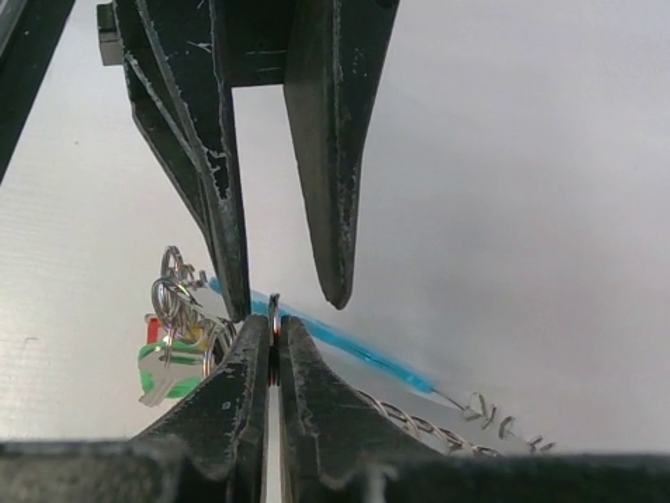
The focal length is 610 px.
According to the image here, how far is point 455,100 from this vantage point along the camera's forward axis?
16.07 inches

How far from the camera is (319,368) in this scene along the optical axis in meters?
0.108

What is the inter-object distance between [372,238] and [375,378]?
0.081 m

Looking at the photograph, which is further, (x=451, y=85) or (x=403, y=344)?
(x=451, y=85)

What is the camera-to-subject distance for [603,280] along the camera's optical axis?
35.1cm

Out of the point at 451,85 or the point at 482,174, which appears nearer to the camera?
the point at 482,174

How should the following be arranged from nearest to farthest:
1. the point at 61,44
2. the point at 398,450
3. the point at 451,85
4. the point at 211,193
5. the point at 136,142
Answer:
the point at 398,450
the point at 211,193
the point at 136,142
the point at 61,44
the point at 451,85

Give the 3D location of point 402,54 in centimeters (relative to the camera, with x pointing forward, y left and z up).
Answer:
(42.2, -4.5, 13.6)

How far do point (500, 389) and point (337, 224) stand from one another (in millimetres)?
185

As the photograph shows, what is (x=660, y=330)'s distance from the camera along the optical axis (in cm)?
34.1

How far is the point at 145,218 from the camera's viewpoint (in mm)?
311

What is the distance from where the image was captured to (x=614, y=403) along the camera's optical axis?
0.311 m

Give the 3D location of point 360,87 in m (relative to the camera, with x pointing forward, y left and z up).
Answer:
(0.145, -0.006, 0.039)

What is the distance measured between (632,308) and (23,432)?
1.033ft

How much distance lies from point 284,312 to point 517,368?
4.72 inches

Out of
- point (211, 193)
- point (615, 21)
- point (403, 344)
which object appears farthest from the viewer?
point (615, 21)

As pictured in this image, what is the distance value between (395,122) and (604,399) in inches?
7.75

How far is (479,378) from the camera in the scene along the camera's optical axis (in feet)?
0.992

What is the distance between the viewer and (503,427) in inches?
11.46

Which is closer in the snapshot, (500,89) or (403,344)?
(403,344)

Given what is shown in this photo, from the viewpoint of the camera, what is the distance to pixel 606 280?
35.2 cm

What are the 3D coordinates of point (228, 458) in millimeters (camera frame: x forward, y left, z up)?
(68, 12, -24)

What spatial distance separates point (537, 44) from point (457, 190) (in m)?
0.166
